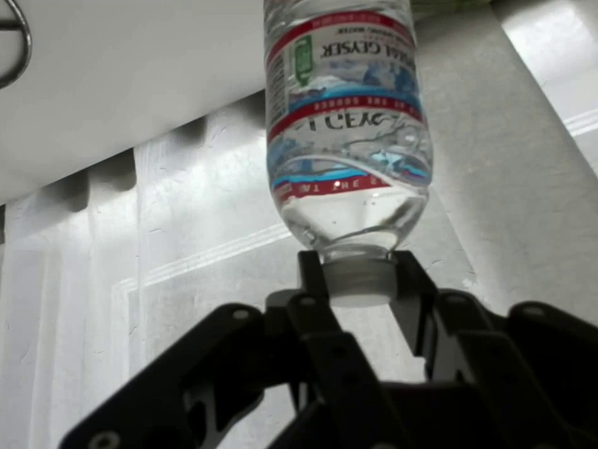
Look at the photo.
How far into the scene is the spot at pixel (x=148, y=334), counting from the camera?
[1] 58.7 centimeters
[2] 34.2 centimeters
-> [2]
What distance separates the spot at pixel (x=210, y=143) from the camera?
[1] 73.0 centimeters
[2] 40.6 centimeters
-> [2]
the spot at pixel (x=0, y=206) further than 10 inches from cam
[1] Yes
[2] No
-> [1]
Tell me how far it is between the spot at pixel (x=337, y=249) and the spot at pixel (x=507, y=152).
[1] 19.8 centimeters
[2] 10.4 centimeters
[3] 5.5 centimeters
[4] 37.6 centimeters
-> [1]
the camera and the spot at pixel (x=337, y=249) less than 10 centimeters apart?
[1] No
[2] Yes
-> [1]
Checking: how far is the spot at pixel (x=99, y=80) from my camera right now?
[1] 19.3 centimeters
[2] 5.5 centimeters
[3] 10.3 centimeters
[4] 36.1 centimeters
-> [4]
